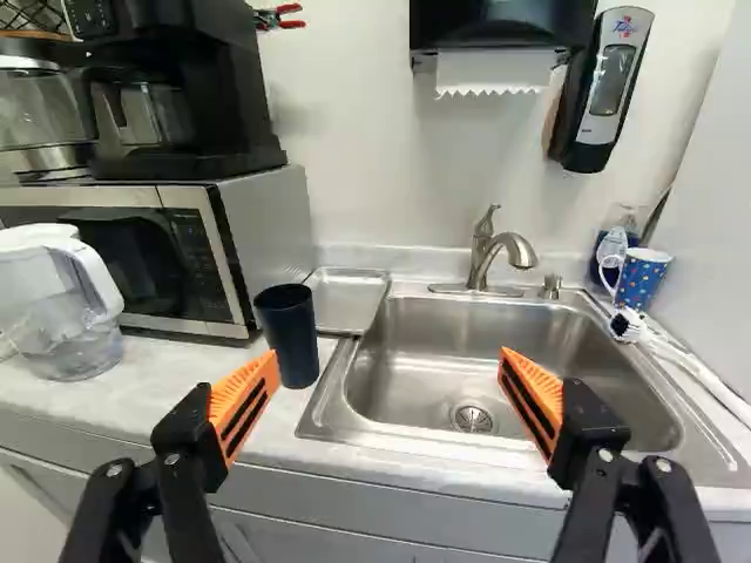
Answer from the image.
Question: Which direction, right or left, is a sideways-moving arm going if it passes over the faucet before the dark cup?
Answer: Left.

Question: If the camera's view of one object were obstructed by the other after lining them up, which would be getting obstructed, the dark cup or the faucet?
Answer: The faucet.

Question: If the faucet were in the middle of the frame, which direction, left or right, would the camera turn to put the dark cup there instead?
Answer: Left.

Question: A robot ignoring depth compares the image sizes of the dark cup and the faucet. Would it overestimate or underestimate the true size of the faucet relative to the dark cup?
Answer: Underestimate.

